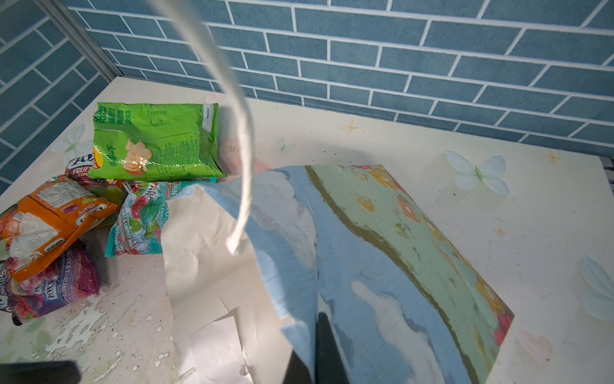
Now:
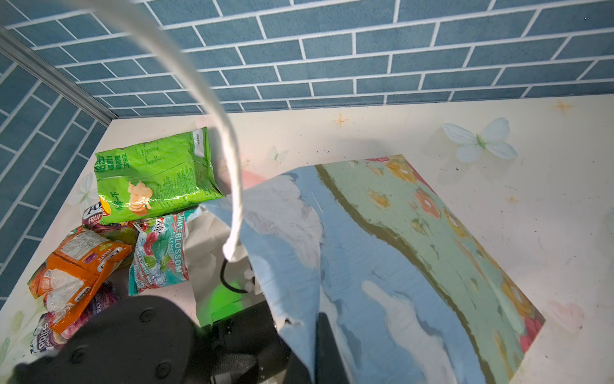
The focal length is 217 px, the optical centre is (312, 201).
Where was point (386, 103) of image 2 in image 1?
[396, 120]
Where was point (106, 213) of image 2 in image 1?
[97, 165]
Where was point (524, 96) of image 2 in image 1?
[521, 141]
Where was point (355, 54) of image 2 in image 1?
[377, 67]
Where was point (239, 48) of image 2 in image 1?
[267, 34]
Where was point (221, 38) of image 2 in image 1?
[251, 20]
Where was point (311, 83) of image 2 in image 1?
[329, 85]
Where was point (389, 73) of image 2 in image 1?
[405, 92]
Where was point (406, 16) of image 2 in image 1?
[432, 42]
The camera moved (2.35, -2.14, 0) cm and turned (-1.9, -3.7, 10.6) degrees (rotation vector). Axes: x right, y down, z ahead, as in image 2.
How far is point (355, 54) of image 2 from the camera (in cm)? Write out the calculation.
Match in image 1: (377, 67)
Lens distortion: small, but non-square pixels can throw off triangulation
Depth by eye ≈ 38.3 cm
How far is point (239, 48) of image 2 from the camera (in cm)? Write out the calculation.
Match in image 1: (267, 34)
Lens distortion: small, but non-square pixels can throw off triangulation
Depth by eye ≈ 40.3 cm
